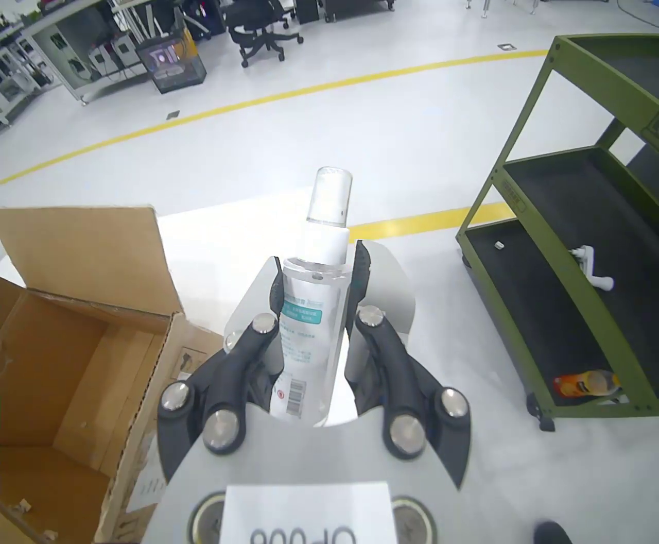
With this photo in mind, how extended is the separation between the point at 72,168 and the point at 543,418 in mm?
3331

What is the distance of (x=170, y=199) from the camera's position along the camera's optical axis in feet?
5.189

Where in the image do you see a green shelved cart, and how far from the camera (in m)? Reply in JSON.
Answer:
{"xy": [507, 154], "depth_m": 0.668}

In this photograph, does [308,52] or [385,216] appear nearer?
[385,216]

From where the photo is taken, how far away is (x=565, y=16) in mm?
2139

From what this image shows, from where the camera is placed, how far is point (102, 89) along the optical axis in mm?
2739

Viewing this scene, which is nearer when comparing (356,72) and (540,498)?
(540,498)

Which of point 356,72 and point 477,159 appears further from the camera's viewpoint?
point 356,72

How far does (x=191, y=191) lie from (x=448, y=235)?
1.533 m

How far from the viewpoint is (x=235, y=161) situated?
5.453 feet

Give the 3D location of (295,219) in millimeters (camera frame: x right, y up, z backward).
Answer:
(-61, 83, -522)

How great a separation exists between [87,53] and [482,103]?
386.2 centimetres

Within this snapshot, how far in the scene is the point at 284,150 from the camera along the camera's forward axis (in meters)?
1.635

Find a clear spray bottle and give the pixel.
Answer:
[309,329]

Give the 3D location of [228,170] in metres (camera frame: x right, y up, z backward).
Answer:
(-0.632, 0.587, -1.627)

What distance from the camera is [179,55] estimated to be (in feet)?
7.047

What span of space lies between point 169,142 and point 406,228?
1.914m

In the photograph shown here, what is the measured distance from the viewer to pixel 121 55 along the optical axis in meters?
2.353

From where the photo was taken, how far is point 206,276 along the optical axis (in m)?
0.489

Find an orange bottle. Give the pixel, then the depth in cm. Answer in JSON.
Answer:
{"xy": [587, 384], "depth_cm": 57.6}
